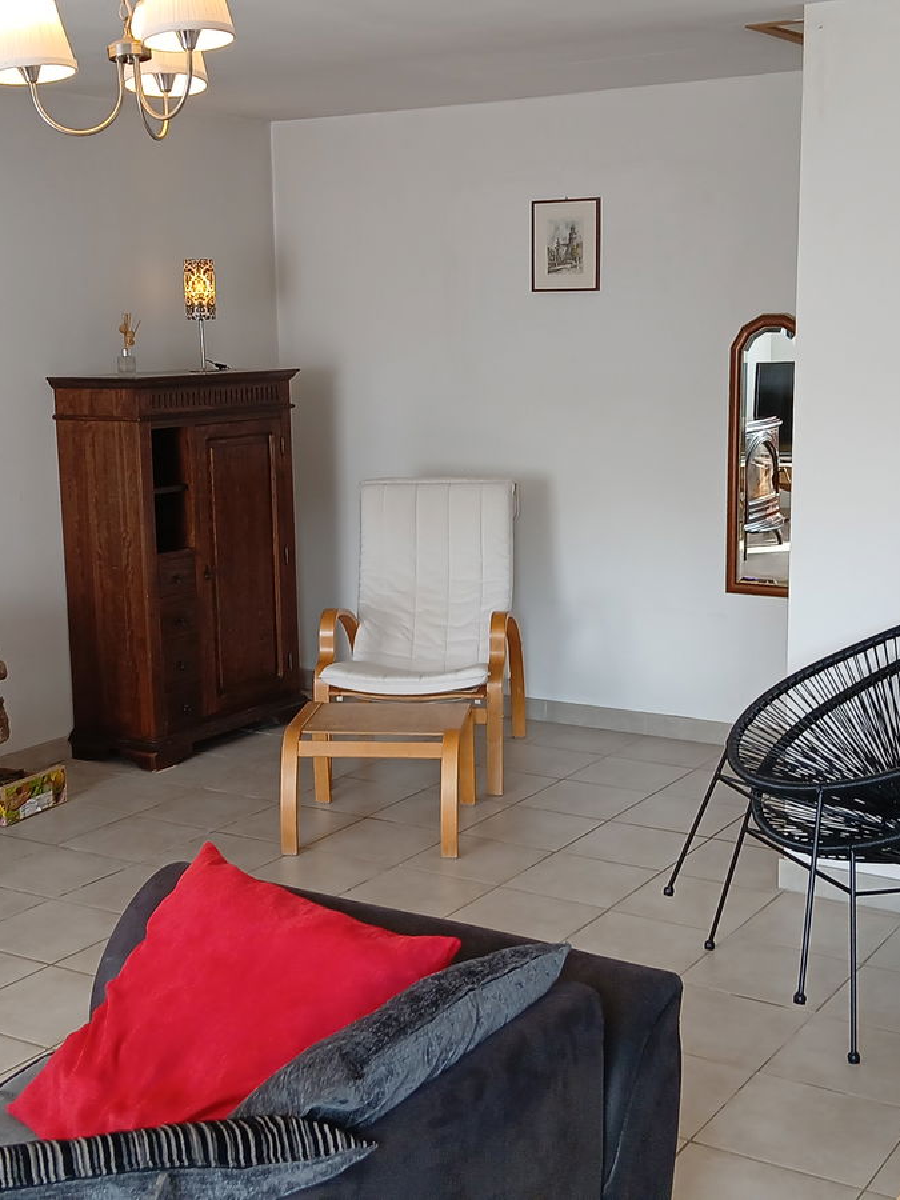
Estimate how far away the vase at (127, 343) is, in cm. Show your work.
Edges: (129, 312), (126, 373)
Actual size ≈ 22.8 cm
Size in pixels = √((129 − 126)² + (373 − 312)²) = 61 px
Focal length ≈ 1470 px
Distance = focal length × actual size ÷ size in pixels = 1470 × 22.8 ÷ 61 = 549.4 cm
